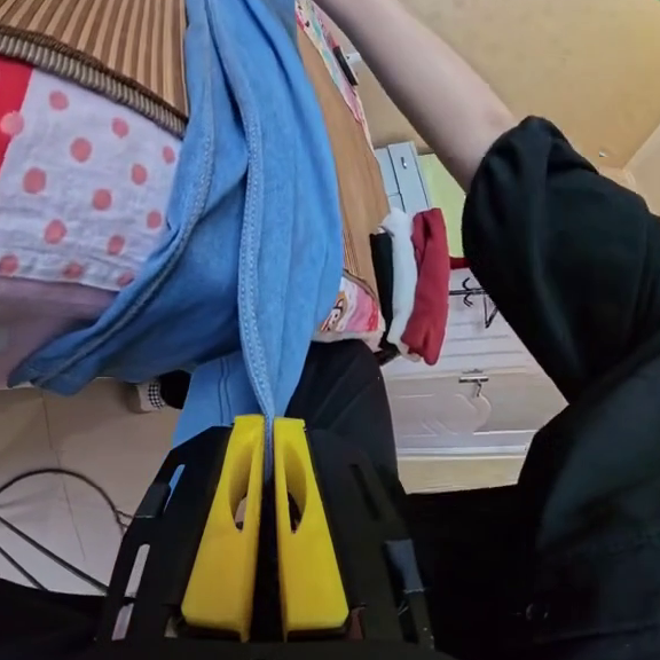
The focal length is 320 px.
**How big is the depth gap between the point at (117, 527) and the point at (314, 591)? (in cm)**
52.8 cm.

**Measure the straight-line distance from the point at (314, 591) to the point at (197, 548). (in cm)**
3.0 cm.

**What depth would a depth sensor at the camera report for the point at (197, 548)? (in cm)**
5.8 cm.

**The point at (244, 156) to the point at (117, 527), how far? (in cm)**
84.7 cm.

